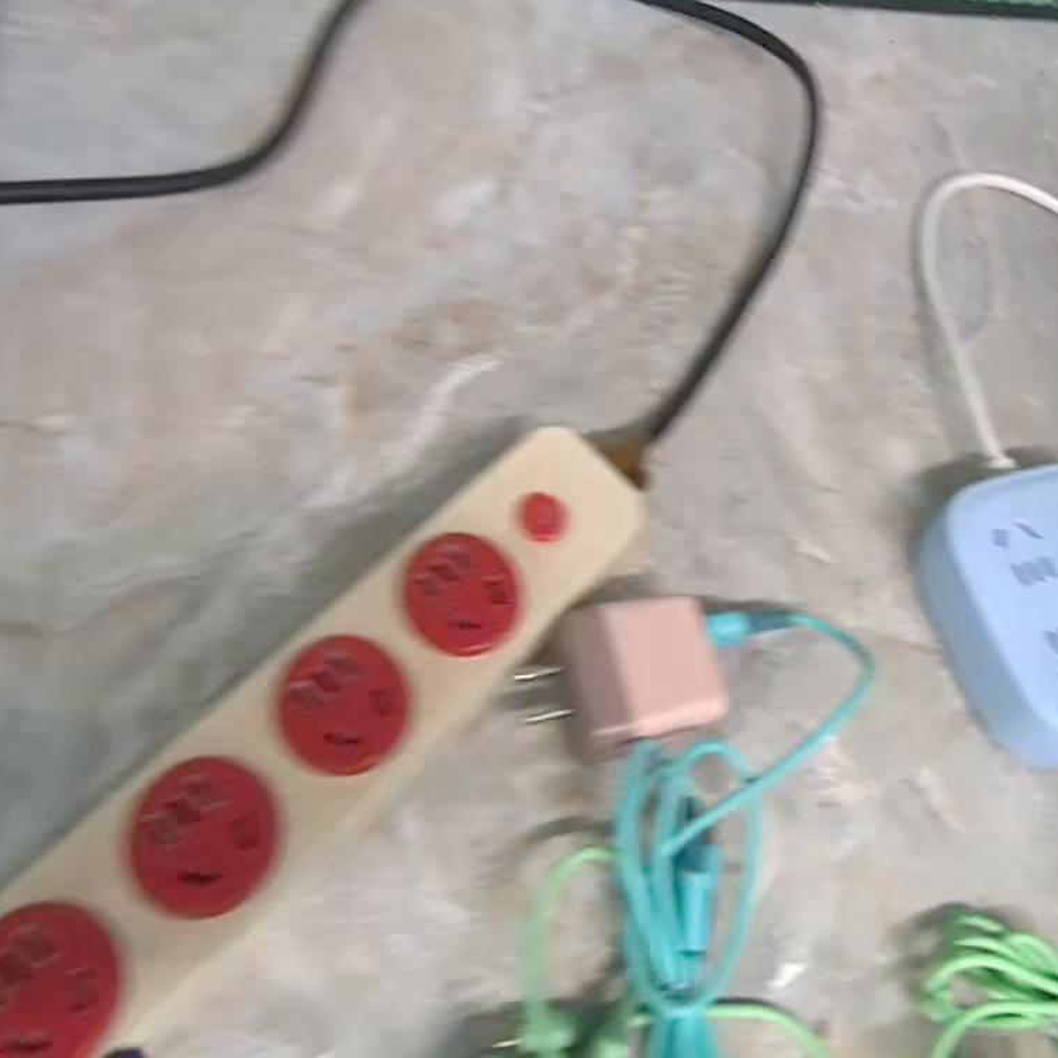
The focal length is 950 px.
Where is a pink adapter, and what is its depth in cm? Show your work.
Location: (639, 676)
Opposite edges: (569, 689), (716, 652)
Size in the image = √((716 - 569)² + (689 - 652)²) = 152 px
True size ≈ 4.7 cm
Distance from the camera = focal length × true size / size in the image = 950 × 4.7 / 152 = 29.4 cm
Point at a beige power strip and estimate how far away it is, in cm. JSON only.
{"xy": [203, 837], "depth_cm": 23.4}
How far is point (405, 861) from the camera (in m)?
0.270
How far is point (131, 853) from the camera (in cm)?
23.1
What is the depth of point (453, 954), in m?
0.262
